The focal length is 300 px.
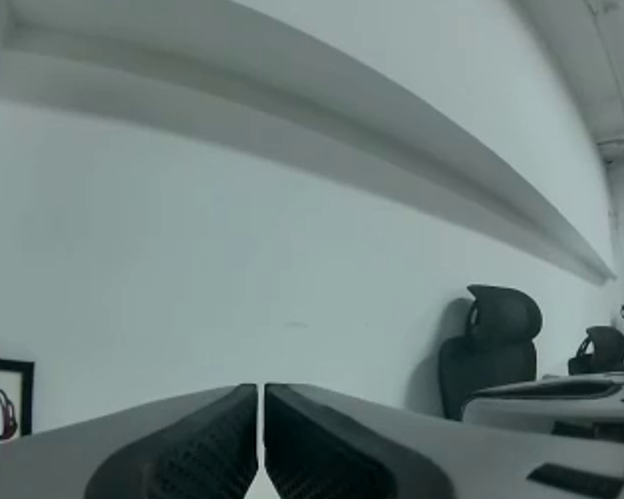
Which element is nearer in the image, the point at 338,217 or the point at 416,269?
the point at 338,217

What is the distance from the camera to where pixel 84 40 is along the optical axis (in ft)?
1.104

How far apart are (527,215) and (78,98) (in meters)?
1.570

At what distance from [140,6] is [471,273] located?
1.034 m

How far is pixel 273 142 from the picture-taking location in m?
0.531

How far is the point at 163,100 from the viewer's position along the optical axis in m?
0.416

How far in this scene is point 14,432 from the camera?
241 millimetres

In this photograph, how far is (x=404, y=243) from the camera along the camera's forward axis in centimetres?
71.9

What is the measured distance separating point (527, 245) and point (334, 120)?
3.714 ft

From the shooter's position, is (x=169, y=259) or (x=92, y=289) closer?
(x=92, y=289)

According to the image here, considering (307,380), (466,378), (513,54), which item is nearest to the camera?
(307,380)

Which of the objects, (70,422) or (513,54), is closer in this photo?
(70,422)

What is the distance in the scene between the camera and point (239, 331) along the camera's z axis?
469mm

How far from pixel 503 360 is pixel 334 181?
684 mm

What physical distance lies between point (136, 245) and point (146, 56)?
1.065ft

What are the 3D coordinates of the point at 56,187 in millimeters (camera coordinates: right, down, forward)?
(-353, -85, 321)

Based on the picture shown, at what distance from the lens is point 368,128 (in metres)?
0.672

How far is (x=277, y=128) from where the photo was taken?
538 mm

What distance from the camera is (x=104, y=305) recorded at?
353 mm

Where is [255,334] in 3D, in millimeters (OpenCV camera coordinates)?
(-92, 144, 484)

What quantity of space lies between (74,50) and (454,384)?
1.014 m

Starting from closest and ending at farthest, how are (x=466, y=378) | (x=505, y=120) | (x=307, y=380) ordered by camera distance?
1. (x=307, y=380)
2. (x=466, y=378)
3. (x=505, y=120)

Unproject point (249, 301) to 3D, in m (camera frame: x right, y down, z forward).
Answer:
(-0.102, 0.086, 0.483)
